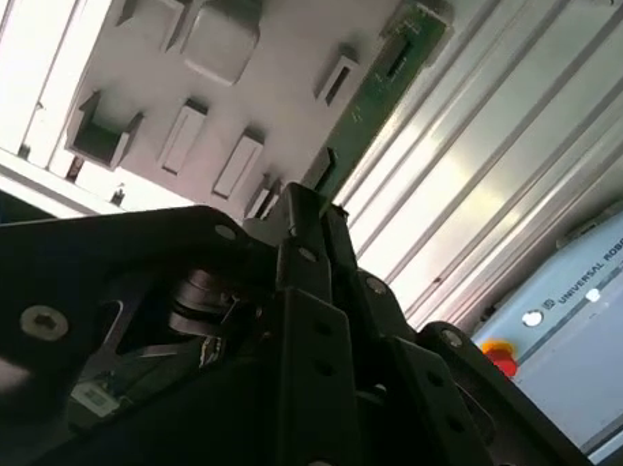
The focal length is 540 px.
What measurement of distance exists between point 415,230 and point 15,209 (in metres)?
1.18

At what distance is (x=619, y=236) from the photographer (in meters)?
0.43

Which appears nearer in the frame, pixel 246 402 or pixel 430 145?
pixel 246 402

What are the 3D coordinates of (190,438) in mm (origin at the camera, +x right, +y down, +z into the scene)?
(-16, 26, 67)

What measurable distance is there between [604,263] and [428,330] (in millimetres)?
381

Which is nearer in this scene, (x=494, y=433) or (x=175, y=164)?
(x=494, y=433)

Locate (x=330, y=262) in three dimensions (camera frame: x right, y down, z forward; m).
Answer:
(0.005, 0.007, 0.135)

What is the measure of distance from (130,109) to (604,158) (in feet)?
1.21

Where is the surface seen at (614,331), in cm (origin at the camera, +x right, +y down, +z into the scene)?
(26.7, 8.8, 49.0)

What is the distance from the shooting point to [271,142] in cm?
41.1

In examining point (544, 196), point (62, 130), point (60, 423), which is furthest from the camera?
point (544, 196)

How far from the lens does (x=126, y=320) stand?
95 millimetres

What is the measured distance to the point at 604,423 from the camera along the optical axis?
55.1 cm

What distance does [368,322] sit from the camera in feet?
0.37

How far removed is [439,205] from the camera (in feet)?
1.50

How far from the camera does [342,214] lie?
15.7cm

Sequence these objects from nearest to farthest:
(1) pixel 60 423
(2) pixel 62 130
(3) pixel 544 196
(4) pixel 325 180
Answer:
(1) pixel 60 423 → (4) pixel 325 180 → (2) pixel 62 130 → (3) pixel 544 196

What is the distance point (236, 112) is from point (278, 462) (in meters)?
0.36

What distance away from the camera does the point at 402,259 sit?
0.48 meters

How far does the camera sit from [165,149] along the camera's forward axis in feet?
1.31

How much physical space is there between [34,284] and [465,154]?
0.40 m

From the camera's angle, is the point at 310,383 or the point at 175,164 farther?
the point at 175,164

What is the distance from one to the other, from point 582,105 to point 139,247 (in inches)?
16.24
